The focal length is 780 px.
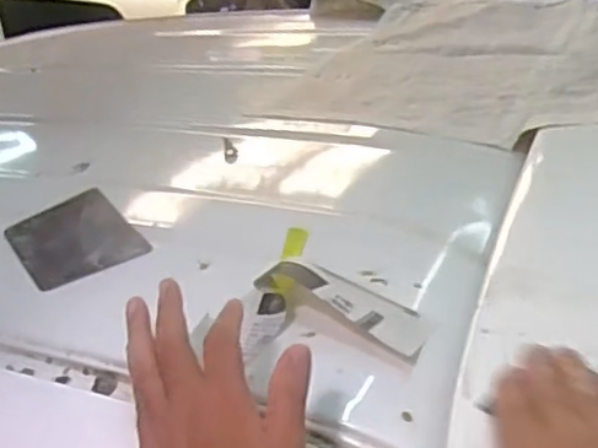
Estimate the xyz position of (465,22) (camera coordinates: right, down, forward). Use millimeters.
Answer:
(272, -328, 1278)

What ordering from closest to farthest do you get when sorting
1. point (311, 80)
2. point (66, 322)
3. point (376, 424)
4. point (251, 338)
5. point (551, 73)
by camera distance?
point (376, 424) → point (251, 338) → point (66, 322) → point (551, 73) → point (311, 80)

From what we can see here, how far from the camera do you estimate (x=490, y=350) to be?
486mm

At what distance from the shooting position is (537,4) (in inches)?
49.93

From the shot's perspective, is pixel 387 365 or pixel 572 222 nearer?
pixel 387 365

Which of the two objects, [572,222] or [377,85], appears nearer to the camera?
[572,222]

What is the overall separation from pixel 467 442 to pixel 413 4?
1.052 meters

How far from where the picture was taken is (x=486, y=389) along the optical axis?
0.456m

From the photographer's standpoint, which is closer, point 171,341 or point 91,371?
point 171,341

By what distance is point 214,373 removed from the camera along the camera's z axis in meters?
0.454

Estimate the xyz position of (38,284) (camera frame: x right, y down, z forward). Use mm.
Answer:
(-215, 50, 642)

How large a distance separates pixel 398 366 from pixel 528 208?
182 millimetres

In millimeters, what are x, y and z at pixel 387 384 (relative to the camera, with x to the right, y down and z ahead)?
(58, 106, 517)

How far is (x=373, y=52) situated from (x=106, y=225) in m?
0.563

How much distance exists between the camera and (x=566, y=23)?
3.850ft

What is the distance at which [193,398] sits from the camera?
44.9 cm

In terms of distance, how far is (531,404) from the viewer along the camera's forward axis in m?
0.406

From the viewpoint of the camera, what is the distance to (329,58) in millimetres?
1142

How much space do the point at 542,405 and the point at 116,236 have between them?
1.376 feet

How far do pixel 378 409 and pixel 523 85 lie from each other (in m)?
0.557

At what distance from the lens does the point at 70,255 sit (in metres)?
0.684

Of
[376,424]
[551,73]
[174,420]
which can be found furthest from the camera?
[551,73]

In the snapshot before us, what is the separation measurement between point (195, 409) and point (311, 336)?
0.422 feet
